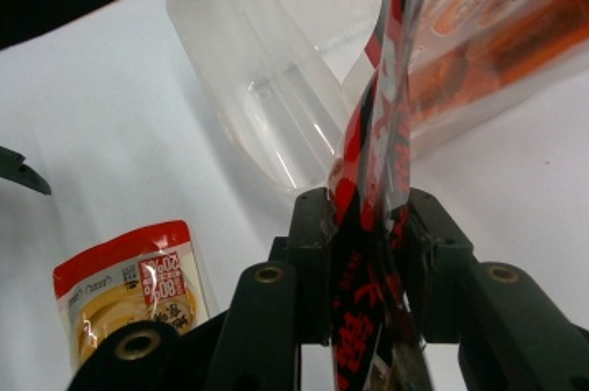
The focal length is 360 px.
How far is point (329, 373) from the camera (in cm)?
19.8
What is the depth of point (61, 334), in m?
0.226
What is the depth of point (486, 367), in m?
0.062
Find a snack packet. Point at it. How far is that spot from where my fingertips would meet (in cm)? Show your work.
Where the fingertips would meet: pixel (359, 224), depth ≈ 11.2 cm
Snack packet: pixel (127, 283), depth ≈ 21.5 cm
Ahead = object depth − fingertip depth = 21.5 − 11.2 = 10.3 cm
Right of the fingertips ≈ -13.2 cm
Down from the fingertips ≈ 4.4 cm
Straight-line distance = √(ahead² + right² + down²) = √(10.3² + (-13.2)² + 4.4²) = 17.3 cm
